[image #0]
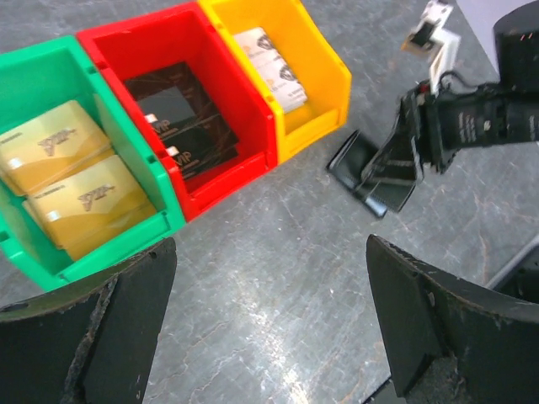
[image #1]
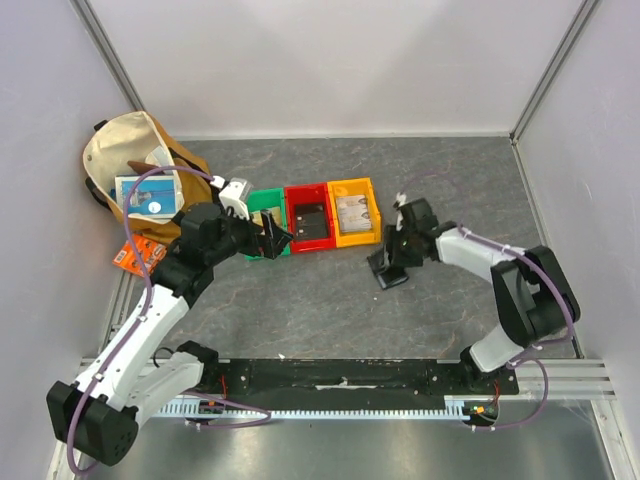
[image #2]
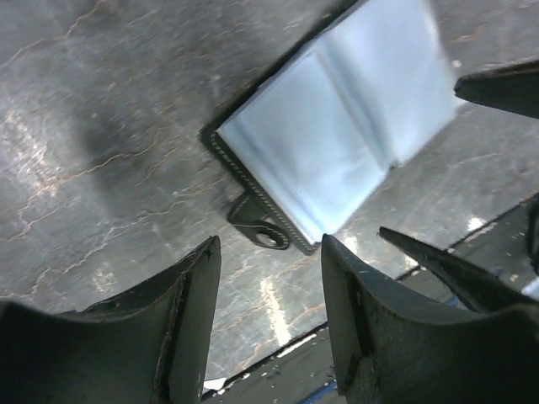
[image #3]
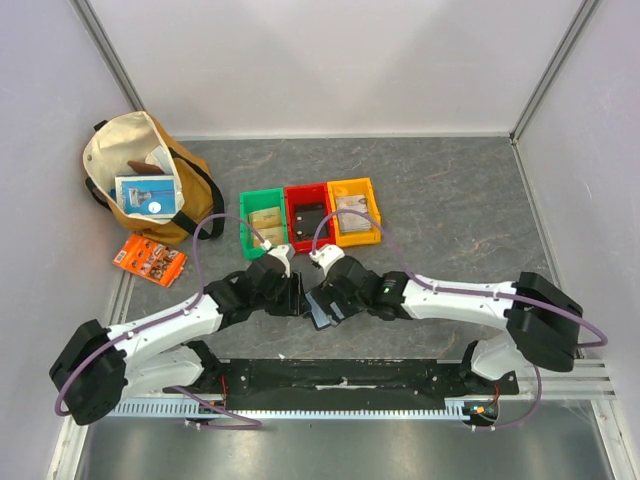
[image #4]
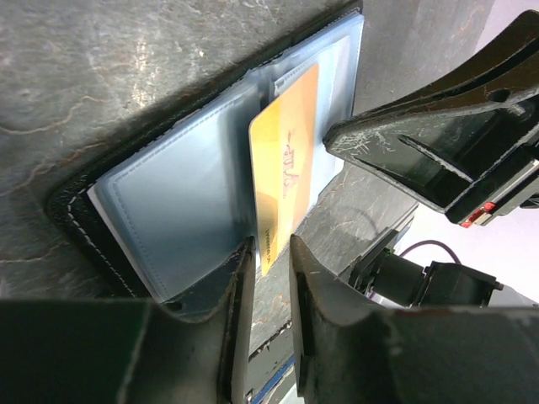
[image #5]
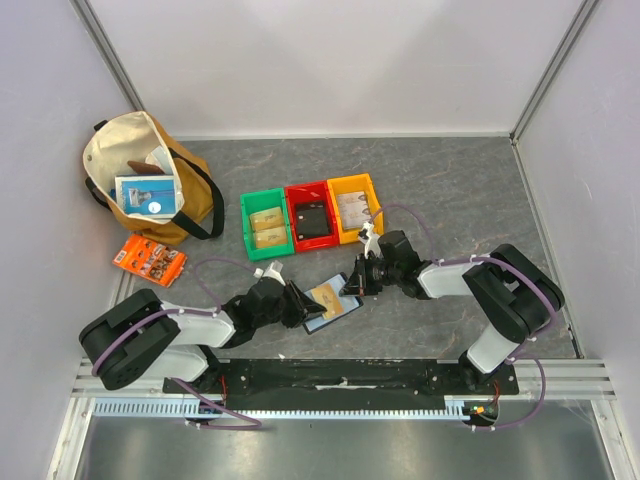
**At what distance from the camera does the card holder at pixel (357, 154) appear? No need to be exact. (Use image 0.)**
17 in

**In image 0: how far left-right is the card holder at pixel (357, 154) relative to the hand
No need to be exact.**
right by 4 in

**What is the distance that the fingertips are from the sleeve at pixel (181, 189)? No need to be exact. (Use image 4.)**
2 in

